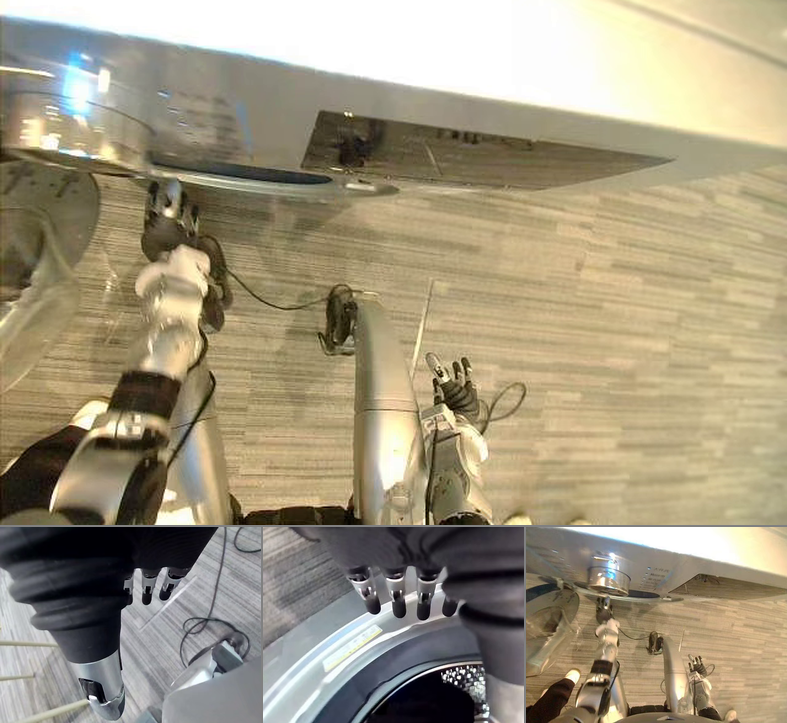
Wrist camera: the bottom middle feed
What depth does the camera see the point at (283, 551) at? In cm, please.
37.8 cm

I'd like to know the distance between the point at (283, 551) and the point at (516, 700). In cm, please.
44.7 cm

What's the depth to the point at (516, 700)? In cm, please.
5.9 cm

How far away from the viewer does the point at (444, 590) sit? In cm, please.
5.7 cm

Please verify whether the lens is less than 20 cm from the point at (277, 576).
no

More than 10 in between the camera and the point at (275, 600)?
yes

